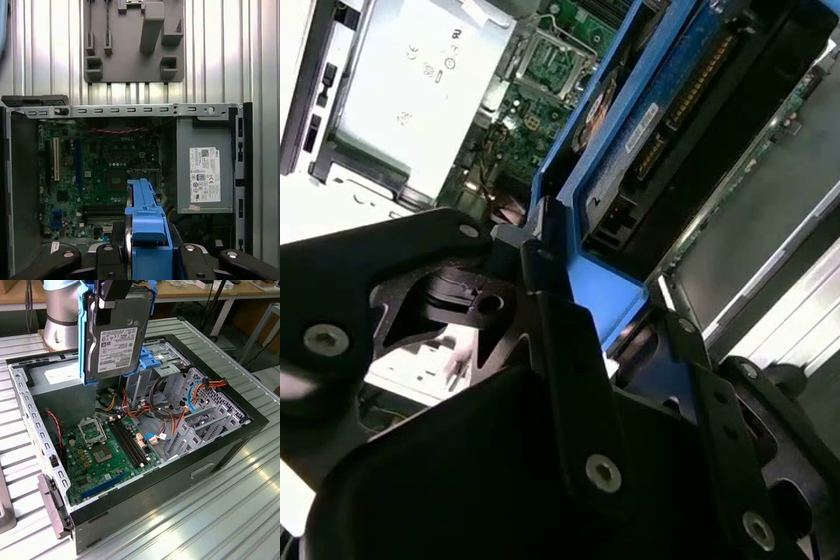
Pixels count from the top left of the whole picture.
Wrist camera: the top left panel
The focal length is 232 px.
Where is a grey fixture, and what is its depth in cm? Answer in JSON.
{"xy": [135, 41], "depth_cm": 47.8}
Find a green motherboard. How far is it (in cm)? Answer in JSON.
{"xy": [106, 169], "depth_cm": 46.8}
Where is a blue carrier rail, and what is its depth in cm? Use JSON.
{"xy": [146, 224], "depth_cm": 12.5}
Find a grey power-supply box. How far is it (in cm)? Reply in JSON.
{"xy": [204, 175], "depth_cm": 32.7}
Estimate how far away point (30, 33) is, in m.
0.484
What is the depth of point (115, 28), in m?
0.477
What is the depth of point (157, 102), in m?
0.486
